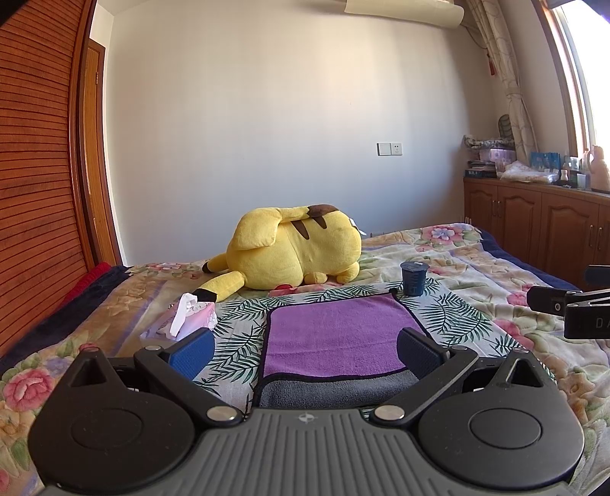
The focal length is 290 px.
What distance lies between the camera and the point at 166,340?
410 millimetres

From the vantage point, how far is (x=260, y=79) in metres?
1.49

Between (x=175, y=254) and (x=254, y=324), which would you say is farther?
(x=175, y=254)

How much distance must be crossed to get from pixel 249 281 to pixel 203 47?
5.532 feet

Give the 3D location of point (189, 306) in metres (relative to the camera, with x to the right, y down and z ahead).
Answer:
(-0.227, 0.079, 0.506)

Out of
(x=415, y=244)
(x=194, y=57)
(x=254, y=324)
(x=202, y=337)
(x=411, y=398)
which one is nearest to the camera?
(x=411, y=398)

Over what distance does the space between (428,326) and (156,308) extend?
64.4 centimetres

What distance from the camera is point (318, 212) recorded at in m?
0.79

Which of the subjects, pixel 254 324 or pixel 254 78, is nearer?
pixel 254 324

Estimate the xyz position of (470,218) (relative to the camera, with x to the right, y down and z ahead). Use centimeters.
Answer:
(115.6, -33.2, 177.0)

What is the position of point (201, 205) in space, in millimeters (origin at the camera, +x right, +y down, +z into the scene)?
(-686, -376, 1702)

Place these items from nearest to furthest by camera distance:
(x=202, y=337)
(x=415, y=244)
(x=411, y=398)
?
1. (x=411, y=398)
2. (x=202, y=337)
3. (x=415, y=244)

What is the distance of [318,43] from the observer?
4.712 ft

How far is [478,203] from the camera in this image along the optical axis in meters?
1.65

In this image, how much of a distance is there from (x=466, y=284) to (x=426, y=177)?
4.318 feet

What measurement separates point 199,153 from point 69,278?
1.20 meters

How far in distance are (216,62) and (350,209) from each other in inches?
52.41

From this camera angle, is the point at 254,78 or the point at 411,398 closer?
the point at 411,398

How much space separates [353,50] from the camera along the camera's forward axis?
1.47m

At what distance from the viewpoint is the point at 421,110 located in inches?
63.56

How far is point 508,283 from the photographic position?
64.8cm

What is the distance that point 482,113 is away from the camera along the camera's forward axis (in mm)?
1616

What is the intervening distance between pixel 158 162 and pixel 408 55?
1.85 meters
